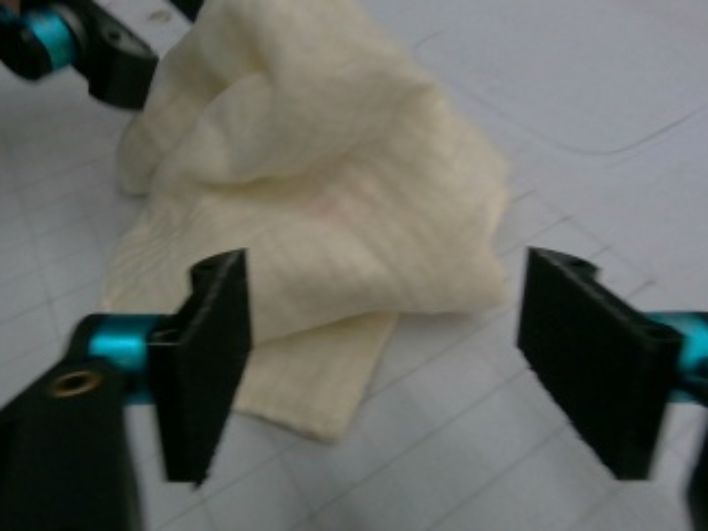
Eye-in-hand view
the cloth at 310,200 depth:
157 millimeters
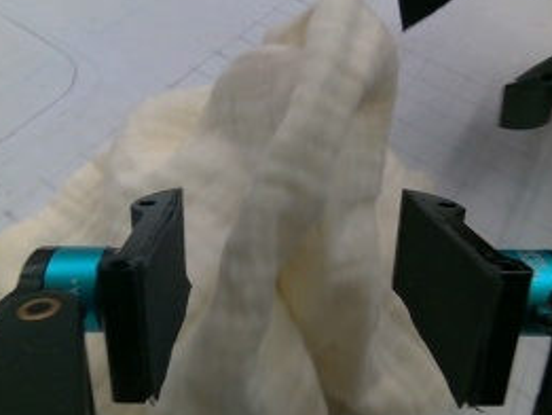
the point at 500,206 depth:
215 millimeters
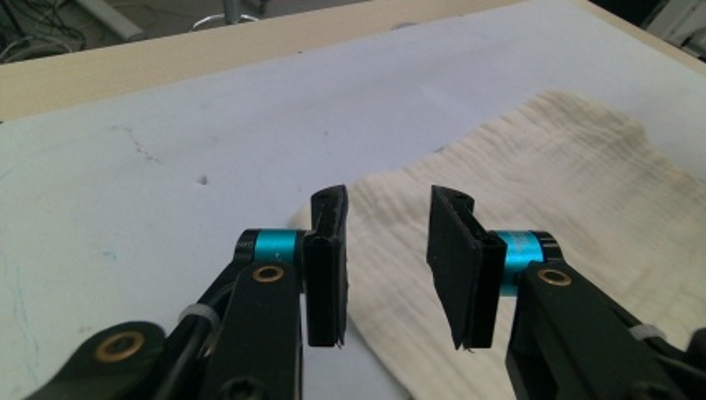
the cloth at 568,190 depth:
249 millimeters
